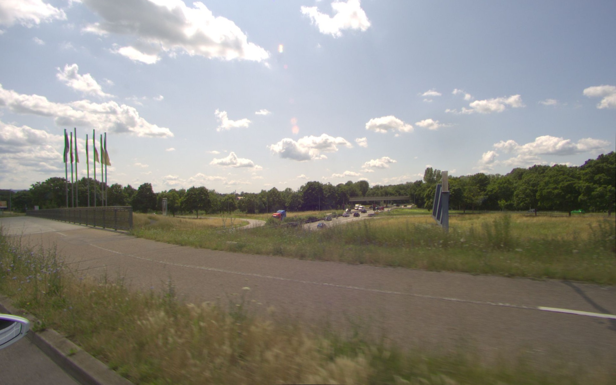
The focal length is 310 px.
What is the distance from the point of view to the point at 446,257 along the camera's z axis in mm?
6534

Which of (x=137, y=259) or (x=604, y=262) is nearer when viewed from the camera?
(x=604, y=262)

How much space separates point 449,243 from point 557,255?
2241 millimetres

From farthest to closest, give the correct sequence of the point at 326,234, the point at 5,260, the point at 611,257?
the point at 326,234, the point at 611,257, the point at 5,260

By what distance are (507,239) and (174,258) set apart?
27.3 ft

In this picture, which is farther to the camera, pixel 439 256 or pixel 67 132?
pixel 67 132

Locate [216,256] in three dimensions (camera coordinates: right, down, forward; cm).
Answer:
(-223, 136, 764)

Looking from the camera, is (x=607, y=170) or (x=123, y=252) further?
(x=607, y=170)

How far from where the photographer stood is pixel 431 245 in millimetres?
8202

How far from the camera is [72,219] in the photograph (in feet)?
76.4

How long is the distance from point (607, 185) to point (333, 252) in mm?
95296

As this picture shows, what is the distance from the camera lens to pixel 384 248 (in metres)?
8.36

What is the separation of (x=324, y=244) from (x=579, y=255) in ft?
18.3

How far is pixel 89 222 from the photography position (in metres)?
18.7

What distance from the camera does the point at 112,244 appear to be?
9979mm

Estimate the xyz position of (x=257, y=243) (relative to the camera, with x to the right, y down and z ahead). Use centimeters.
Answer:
(-146, 124, 910)

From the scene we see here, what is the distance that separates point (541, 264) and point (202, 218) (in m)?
12.9

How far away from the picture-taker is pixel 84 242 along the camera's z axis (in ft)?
35.0

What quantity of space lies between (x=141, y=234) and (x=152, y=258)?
4.70m

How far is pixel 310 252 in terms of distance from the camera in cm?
757

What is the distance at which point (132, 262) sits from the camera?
7.18 m

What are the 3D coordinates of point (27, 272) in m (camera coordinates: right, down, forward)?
(-5.01, 1.27, 5.61)

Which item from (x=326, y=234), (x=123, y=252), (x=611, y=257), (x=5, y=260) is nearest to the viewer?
(x=5, y=260)
